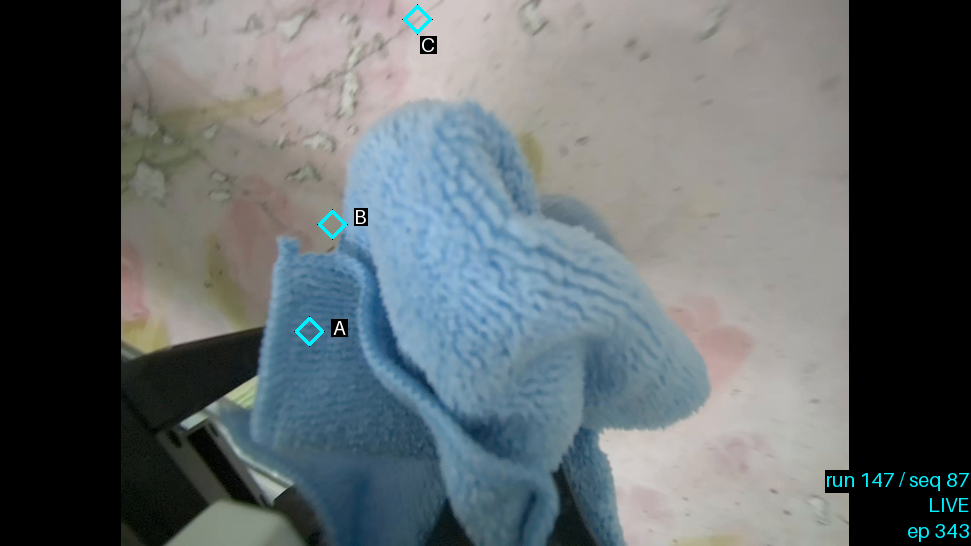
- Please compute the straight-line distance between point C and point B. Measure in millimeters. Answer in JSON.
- {"result_mm": 98}
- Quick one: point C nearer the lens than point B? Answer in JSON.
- {"result": true}
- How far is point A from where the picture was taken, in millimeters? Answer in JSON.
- {"result_mm": 81}
